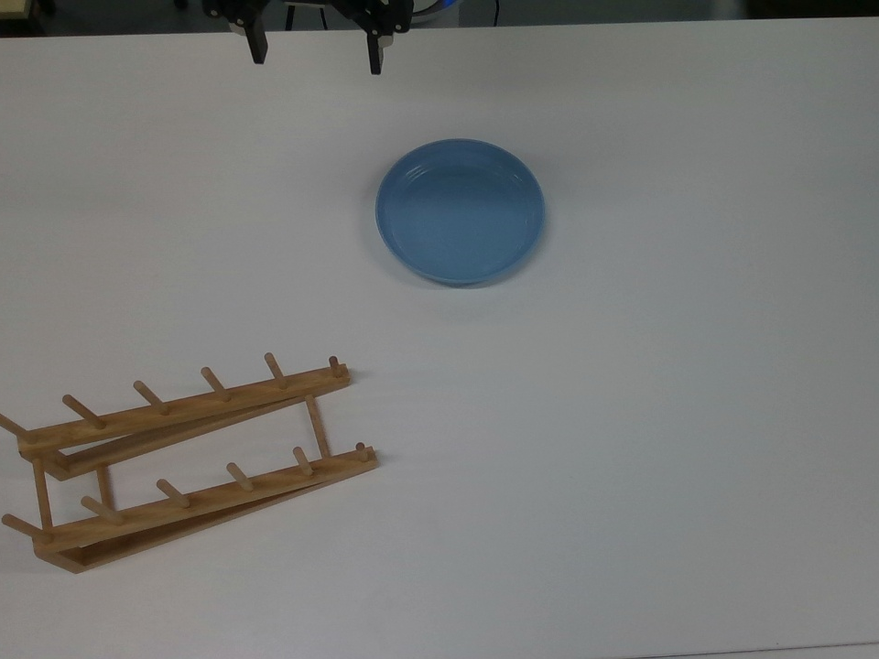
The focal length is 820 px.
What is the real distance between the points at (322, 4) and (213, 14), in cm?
8.4
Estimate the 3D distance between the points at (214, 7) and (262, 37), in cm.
4.9
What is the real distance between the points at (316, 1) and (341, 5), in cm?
2.1
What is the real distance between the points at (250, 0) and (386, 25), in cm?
9.9
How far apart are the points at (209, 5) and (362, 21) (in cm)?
11.3
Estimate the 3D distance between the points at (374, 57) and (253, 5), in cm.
9.5
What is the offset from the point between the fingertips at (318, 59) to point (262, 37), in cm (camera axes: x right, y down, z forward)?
-4.2, -1.4, -0.9
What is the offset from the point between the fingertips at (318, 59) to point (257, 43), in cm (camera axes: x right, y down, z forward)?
-4.4, -0.7, -1.8
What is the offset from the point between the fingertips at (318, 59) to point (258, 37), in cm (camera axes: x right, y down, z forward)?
-4.3, -1.3, -1.6
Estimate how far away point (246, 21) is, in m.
0.608
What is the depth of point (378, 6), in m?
0.611
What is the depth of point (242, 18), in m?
0.606
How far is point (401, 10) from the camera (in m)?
0.587
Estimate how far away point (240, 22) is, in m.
0.608
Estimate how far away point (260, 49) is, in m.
0.642
